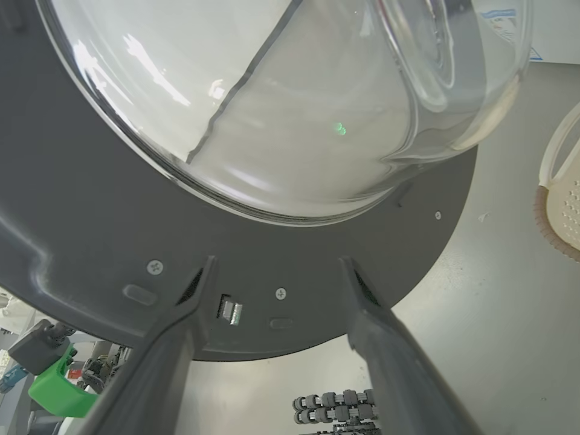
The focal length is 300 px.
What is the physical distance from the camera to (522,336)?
42.1cm

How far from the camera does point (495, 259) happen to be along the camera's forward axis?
19.13 inches

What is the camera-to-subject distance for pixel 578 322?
380 millimetres

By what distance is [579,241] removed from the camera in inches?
12.10

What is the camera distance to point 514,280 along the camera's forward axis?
0.454m

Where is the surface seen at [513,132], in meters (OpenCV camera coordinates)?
(0.389, -0.148, 0.535)

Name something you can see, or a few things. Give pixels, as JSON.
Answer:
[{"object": "latch hook", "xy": [231, 311]}]

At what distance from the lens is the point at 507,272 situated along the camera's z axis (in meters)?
0.466

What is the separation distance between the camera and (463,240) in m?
0.540

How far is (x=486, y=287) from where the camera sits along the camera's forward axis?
485mm
